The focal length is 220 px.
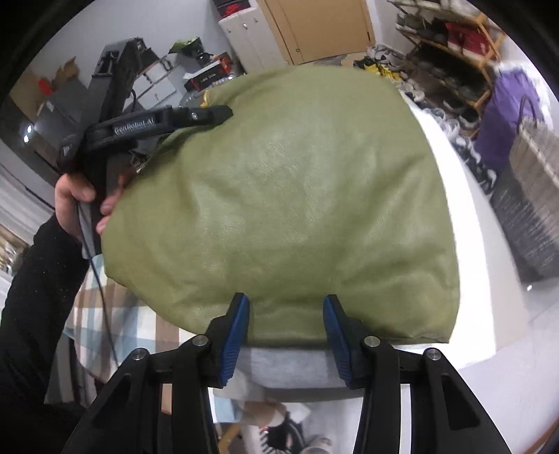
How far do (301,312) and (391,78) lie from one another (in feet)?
4.799

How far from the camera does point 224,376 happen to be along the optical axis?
64 mm

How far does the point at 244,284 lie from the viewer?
126 millimetres

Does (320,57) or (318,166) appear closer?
(318,166)

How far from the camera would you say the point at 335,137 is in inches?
4.96

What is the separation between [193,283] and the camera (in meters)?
0.128

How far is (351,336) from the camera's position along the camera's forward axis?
7.7cm

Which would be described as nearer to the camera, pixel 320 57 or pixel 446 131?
pixel 446 131

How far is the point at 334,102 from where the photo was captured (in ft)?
0.454

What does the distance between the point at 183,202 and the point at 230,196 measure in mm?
34

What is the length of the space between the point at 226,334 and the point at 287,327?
56 millimetres

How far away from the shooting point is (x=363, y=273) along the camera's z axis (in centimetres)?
11.5

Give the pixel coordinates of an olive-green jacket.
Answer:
[280, 192]

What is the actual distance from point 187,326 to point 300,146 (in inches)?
5.58

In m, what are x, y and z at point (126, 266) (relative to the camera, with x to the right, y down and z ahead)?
(-0.117, 0.019, 0.126)

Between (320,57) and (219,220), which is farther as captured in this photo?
(320,57)

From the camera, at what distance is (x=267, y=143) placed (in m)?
0.127

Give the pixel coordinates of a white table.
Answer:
(468,262)

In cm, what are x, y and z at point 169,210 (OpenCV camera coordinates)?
(-7.9, -2.1, 13.2)
